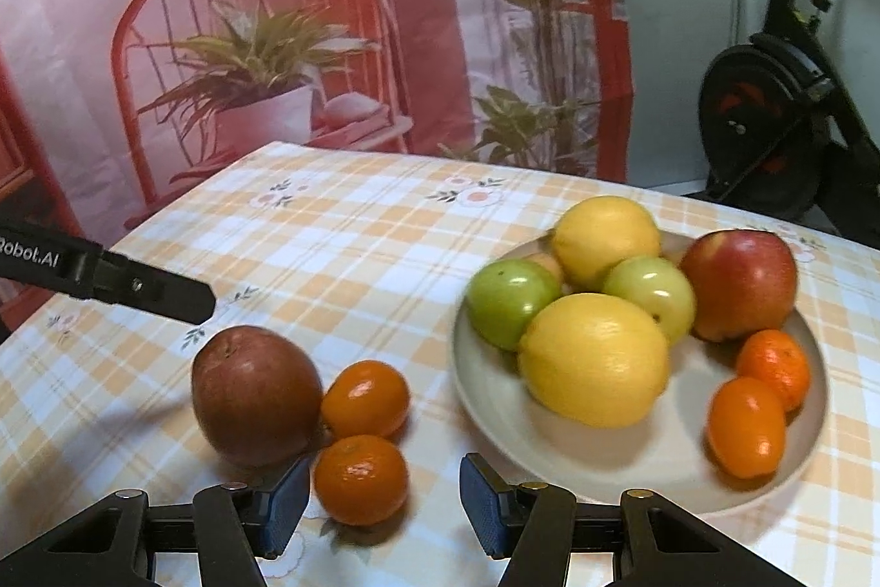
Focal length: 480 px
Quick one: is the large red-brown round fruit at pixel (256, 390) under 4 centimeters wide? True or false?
False
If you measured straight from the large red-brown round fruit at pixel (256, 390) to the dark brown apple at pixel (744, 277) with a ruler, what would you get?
22.5 centimeters
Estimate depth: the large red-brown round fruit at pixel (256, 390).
19.0 centimeters
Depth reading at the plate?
17.7 centimeters
